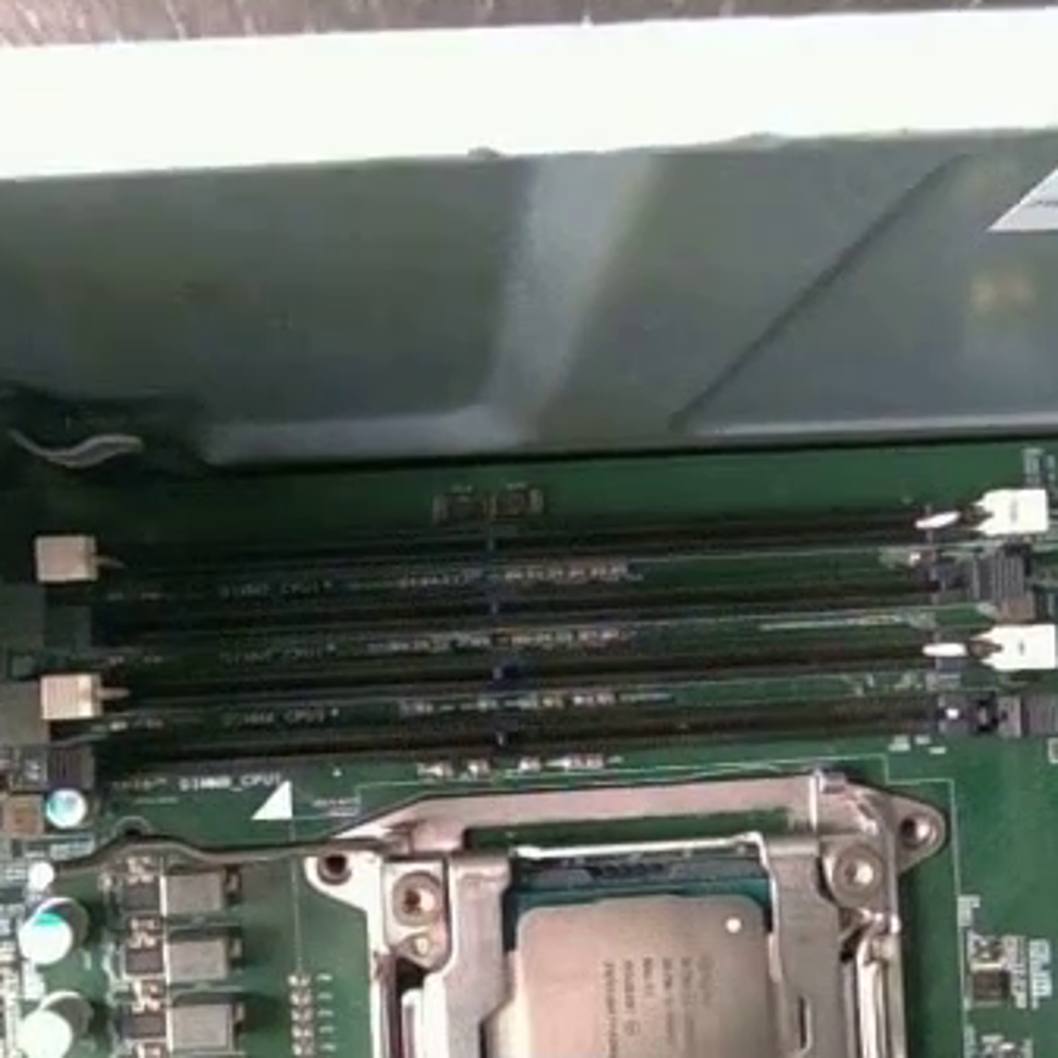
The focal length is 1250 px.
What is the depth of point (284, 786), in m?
0.199
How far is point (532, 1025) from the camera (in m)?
0.191
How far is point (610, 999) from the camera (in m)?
0.191
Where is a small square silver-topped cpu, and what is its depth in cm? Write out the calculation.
Pixel: (651, 990)
Opposite edges: (494, 1039), (773, 1039)
Size in pixels = 773 − 494 = 279 px
True size ≈ 4.3 cm
Distance from the camera = focal length × true size / size in pixels = 1250 × 4.3 / 279 = 19.3 cm
